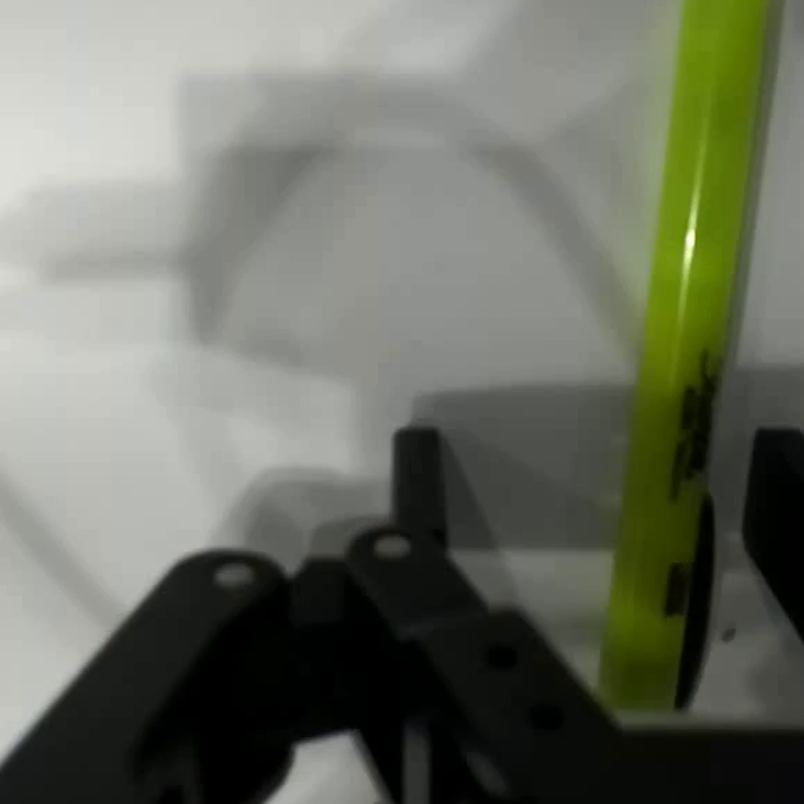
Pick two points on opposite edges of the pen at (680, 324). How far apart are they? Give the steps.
Real size: about 1.4 cm
Opposite edges: (642, 320), (736, 331)
Size in the image = sqrt((736 - 642)^2 + (331 - 320)^2) = 95 px
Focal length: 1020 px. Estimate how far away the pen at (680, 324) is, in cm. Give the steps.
Distance = focal length * real size / size in the image = 1020 * 1.4 / 95 = 15.0 cm
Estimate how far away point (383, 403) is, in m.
0.161
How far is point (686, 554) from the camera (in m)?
0.159
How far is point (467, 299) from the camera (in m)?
0.157
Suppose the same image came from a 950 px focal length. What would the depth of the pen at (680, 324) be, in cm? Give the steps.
Distance = focal length * real size / size in the image = 950 * 1.4 / 95 = 14.0 cm
